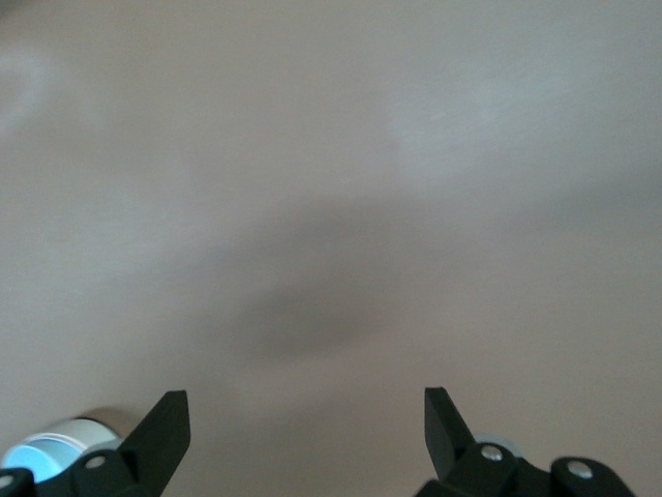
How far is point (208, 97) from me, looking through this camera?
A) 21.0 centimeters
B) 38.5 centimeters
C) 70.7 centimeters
B)
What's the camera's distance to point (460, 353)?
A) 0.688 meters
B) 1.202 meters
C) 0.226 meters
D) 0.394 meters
D)
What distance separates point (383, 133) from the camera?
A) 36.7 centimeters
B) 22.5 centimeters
A)
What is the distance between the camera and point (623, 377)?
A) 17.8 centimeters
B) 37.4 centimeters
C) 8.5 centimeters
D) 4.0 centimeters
B)
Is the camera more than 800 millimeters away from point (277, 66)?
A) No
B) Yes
A)
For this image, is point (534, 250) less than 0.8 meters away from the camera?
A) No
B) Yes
B)
